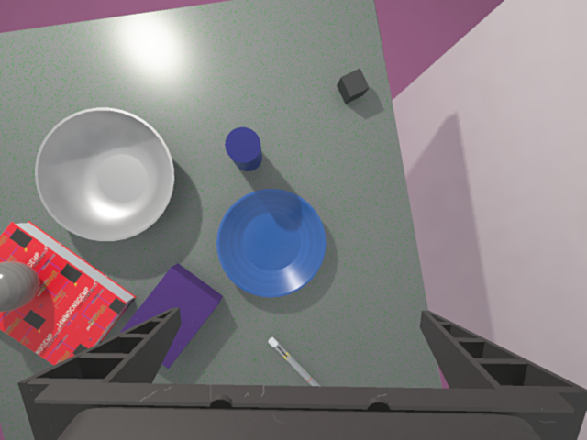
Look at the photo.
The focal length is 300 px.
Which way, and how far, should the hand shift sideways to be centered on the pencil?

Left by 9 millimeters.

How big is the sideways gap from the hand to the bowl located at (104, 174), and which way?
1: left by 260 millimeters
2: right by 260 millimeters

1

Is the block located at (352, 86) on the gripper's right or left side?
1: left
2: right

2

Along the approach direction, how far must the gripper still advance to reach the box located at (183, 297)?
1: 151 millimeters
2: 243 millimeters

2

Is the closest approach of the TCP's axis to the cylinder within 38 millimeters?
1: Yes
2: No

2

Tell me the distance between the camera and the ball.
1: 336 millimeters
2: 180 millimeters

1

